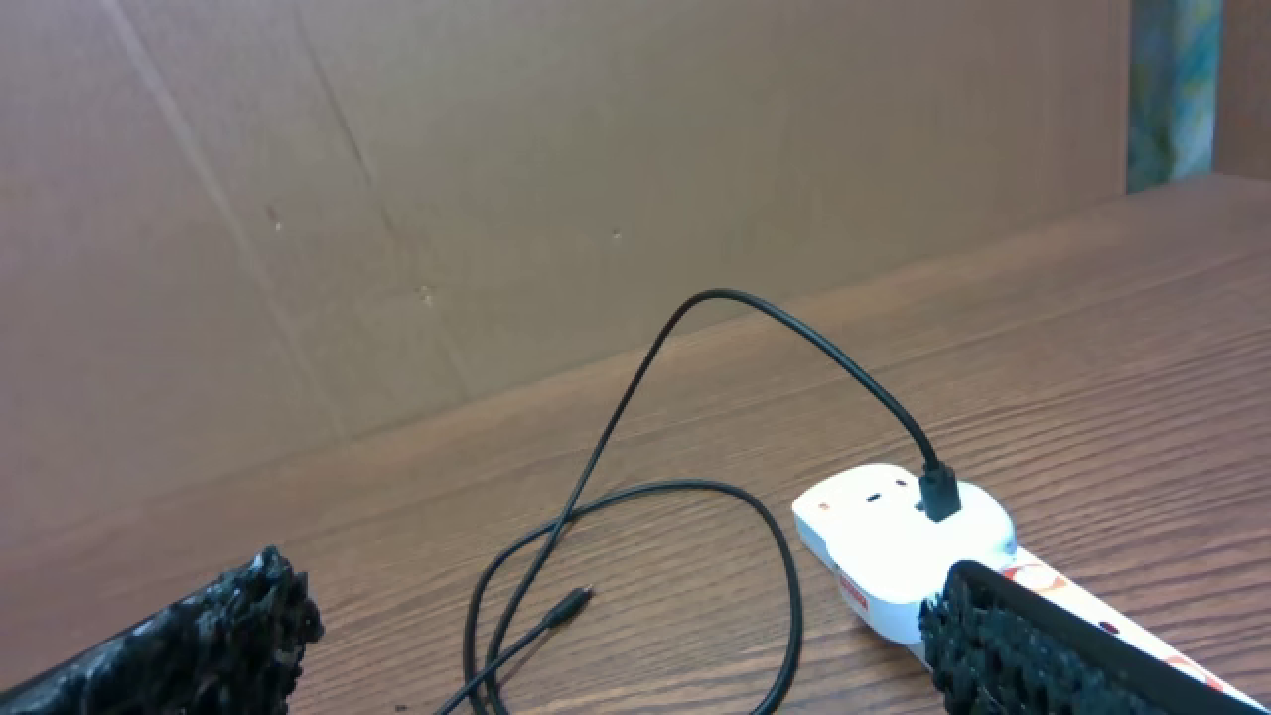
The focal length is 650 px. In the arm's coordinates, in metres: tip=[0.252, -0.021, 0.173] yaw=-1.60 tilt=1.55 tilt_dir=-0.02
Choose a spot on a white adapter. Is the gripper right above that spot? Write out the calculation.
White adapter: at (866, 529)
Where the gripper would land: below the image
Offset right in the image ≈ 0.061 m
Offset up in the image ≈ 0.146 m
Image right, in the arm's axes = (cos(yaw), sin(yaw)) = (cos(-1.60), sin(-1.60)) = (-0.029, -1.000)
Image up, in the arm's axes = (-sin(yaw), cos(yaw)) = (1.000, -0.029)
Move = offset right × image right + offset up × image up = 0.061 × (-0.029, -1.000) + 0.146 × (1.000, -0.029) = (0.144, -0.065) m
Goal = tip + move = (0.252, -0.021) + (0.144, -0.065) = (0.396, -0.086) m
Distance to move = √(0.144² + (-0.065)²) = 0.158 m
Lined up (within 0.02 m)? 0.158 ≥ 0.02, so no
